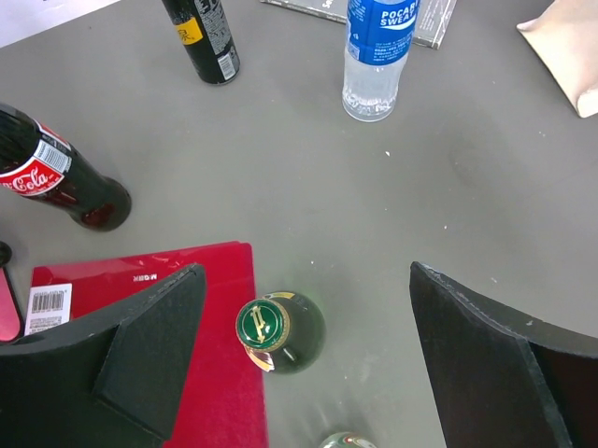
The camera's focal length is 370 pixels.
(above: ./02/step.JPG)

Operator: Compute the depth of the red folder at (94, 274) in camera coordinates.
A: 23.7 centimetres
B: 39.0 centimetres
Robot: B
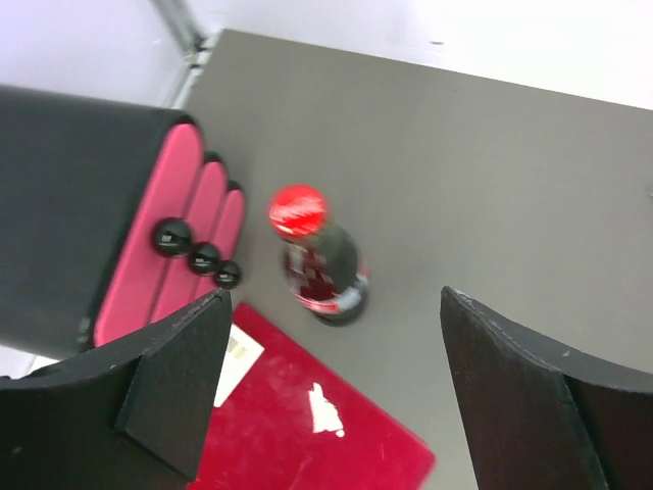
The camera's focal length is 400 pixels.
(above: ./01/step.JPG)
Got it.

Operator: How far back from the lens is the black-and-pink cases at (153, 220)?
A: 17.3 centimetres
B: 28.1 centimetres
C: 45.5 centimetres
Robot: B
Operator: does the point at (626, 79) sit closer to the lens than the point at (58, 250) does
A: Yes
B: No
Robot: B
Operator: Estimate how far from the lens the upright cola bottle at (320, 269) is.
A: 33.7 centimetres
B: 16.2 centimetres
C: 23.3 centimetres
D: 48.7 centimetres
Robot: C
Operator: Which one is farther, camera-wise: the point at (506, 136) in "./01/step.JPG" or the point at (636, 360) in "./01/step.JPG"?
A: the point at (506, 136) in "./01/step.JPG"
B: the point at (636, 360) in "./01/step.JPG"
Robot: A
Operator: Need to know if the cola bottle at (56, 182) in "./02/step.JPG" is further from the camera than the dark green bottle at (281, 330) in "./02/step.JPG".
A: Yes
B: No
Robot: A
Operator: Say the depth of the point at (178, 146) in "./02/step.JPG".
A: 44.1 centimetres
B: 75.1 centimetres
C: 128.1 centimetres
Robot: A
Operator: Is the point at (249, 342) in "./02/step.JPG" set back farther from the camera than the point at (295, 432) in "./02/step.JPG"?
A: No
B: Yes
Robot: A
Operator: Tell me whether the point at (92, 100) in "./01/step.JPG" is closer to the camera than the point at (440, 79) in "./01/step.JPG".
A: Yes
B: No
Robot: A
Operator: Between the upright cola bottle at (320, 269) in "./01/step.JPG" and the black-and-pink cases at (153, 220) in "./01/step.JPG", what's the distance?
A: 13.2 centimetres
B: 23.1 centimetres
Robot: A
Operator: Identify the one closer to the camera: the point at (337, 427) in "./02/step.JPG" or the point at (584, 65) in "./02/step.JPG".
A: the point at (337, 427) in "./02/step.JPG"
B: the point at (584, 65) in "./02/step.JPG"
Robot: A
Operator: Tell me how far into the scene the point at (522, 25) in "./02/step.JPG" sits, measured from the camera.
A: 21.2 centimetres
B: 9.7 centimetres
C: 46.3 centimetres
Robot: C
